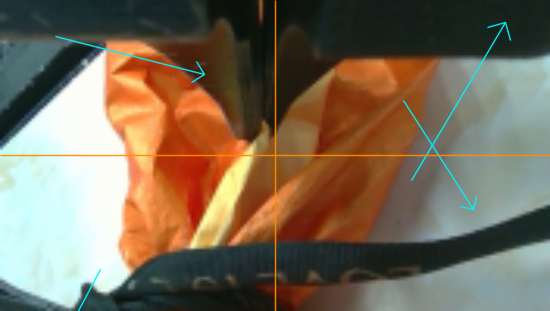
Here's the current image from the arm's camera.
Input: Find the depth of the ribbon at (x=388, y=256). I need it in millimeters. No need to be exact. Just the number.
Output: 88
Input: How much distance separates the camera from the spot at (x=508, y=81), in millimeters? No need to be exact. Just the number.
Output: 134
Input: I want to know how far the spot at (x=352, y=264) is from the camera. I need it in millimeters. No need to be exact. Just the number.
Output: 86
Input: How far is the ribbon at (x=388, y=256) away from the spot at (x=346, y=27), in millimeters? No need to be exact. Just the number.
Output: 64
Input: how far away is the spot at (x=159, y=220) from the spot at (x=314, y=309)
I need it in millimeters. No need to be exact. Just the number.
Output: 58
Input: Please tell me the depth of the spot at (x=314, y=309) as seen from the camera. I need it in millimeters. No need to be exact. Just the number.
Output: 141
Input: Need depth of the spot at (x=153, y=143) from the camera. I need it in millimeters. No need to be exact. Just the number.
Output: 147
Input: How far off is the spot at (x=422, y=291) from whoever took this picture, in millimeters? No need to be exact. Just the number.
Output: 124
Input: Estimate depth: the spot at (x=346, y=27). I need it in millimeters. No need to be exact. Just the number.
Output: 33
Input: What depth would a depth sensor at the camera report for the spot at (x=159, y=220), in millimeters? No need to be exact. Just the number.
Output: 140
